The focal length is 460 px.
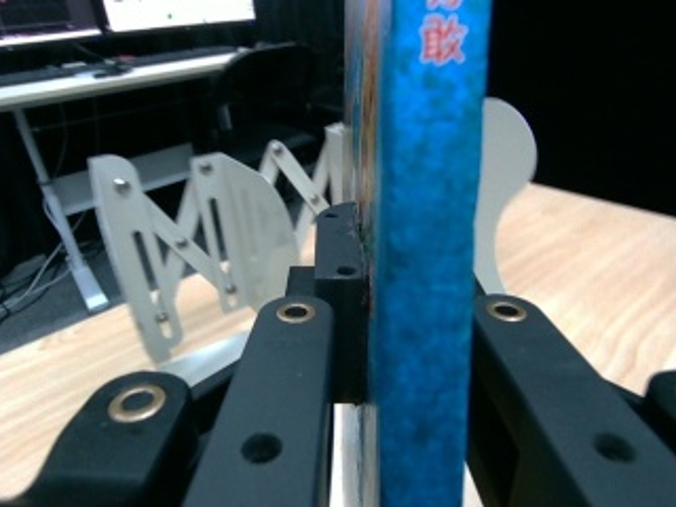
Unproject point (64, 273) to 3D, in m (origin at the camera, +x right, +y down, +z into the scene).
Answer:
(-1.070, 0.078, 1.799)

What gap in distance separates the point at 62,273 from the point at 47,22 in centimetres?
91.5

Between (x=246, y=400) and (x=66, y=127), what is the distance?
2019 mm

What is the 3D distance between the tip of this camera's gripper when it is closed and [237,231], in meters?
0.248

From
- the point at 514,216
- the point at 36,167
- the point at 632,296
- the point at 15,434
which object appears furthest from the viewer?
the point at 36,167

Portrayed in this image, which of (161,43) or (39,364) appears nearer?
(39,364)

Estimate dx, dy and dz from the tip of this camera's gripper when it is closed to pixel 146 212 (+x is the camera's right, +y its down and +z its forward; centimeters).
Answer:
(-13.9, -3.0, 19.6)

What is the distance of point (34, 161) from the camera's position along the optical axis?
160.9cm

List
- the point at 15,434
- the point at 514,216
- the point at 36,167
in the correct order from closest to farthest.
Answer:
the point at 15,434 → the point at 514,216 → the point at 36,167

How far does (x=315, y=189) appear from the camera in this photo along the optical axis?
40.7cm

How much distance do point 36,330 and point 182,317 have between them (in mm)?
1384

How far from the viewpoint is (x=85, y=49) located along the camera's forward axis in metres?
1.679

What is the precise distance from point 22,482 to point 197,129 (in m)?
1.964

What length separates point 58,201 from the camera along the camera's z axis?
67.24 inches

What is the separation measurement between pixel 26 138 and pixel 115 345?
1.518 meters

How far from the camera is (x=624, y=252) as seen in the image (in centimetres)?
46.4

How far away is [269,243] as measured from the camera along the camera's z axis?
1.105 ft

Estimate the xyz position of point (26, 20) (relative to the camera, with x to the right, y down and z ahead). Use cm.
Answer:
(-106.4, -79.7, 156.9)

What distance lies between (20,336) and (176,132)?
3.319ft

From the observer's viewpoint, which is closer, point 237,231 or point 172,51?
point 237,231

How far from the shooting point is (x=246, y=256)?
13.81 inches

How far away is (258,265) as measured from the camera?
349 mm

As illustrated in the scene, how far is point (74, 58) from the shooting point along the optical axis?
167.5cm

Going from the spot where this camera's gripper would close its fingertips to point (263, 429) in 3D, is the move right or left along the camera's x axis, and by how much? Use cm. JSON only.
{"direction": "left", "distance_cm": 2.0}

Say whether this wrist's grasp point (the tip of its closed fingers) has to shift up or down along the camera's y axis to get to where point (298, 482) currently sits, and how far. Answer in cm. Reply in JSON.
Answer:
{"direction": "down", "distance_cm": 2.1}

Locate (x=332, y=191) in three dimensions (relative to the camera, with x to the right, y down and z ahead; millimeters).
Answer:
(-5, -57, 420)

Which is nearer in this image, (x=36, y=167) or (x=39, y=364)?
(x=39, y=364)
